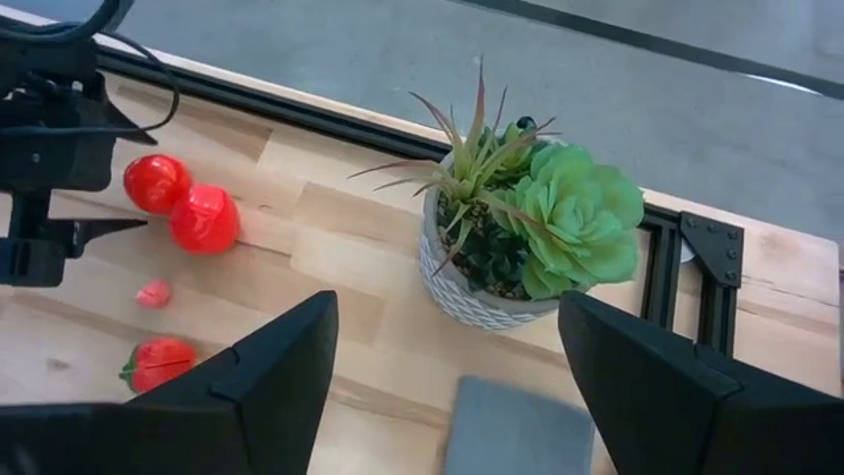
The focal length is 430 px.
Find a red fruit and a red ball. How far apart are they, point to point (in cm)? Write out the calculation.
Red fruit: pixel (156, 177), depth ≈ 36.6 cm
Red ball: pixel (203, 217), depth ≈ 35.5 cm
Difference in the image plane ≈ 5.8 cm
Depth difference = 36.6 - 35.5 = 1.1 cm
Total distance = sqrt(difference in the image plane^2 + depth difference^2) = sqrt(5.8^2 + 1.1^2) = 5.9 cm
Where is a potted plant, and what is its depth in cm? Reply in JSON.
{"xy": [534, 211], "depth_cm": 25.2}
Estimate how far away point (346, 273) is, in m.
0.40
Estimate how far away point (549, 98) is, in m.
1.47
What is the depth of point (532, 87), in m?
1.48
